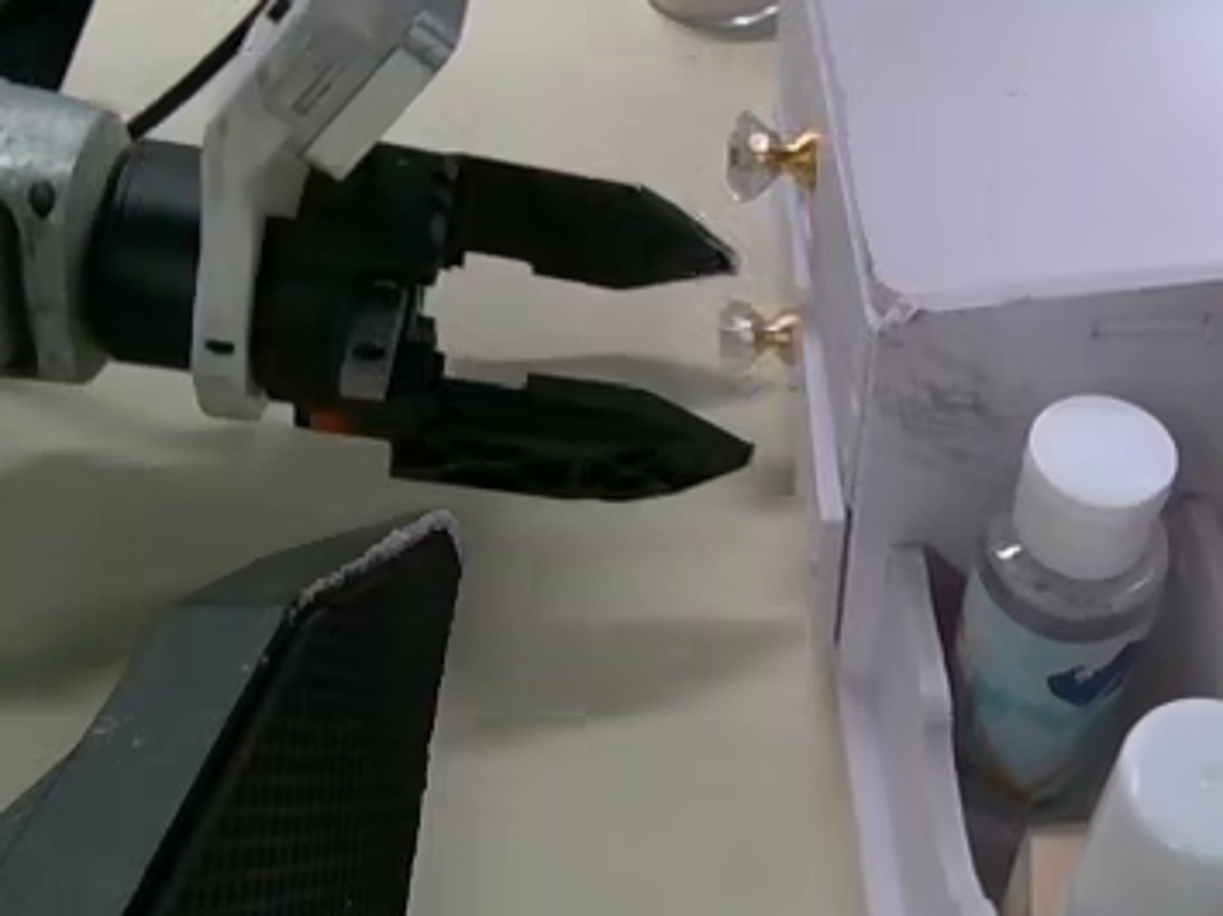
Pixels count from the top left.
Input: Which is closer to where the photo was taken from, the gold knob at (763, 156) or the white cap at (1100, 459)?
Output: The white cap.
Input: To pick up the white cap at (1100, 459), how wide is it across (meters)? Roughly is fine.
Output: 0.02 m.
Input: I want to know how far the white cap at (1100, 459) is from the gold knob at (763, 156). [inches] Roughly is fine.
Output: 5 in.
